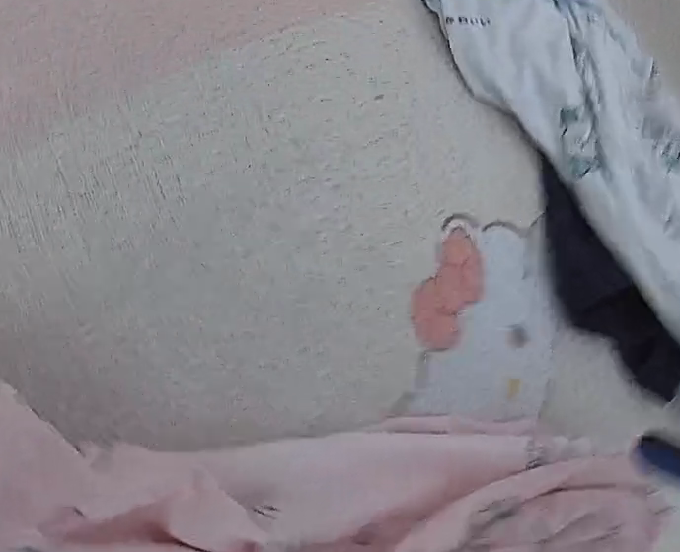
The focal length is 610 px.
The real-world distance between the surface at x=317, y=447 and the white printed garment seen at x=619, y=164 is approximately 0.196 m.
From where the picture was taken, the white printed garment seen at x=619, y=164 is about 0.264 m away.
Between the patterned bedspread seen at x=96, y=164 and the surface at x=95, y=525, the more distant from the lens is the patterned bedspread seen at x=96, y=164.
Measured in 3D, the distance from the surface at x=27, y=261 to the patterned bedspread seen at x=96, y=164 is 0.035 m.
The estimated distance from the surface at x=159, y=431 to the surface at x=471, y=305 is 0.122 m.
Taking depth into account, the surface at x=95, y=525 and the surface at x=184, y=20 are 0.159 m apart.
